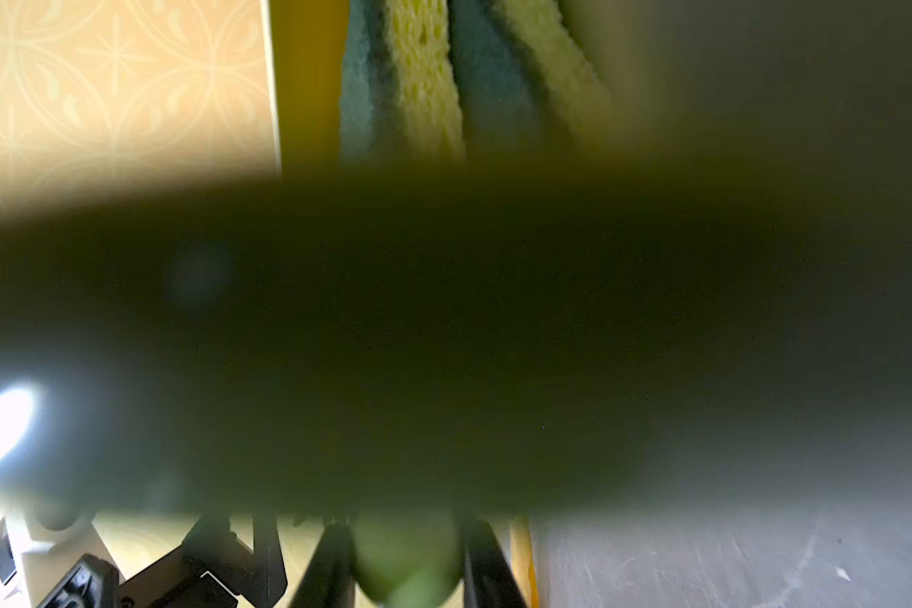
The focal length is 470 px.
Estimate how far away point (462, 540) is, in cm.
8.7
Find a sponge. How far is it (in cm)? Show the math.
Location: (399, 106)
Edge pixels: (348, 19), (448, 14)
Size in pixels = √((448 − 348)² + (19 − 14)²) = 100 px
Real size ≈ 3.0 cm
Distance = focal length × real size / size in pixels = 470 × 3.0 / 100 = 14.1 cm
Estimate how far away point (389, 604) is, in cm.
6.2
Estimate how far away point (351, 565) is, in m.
0.09
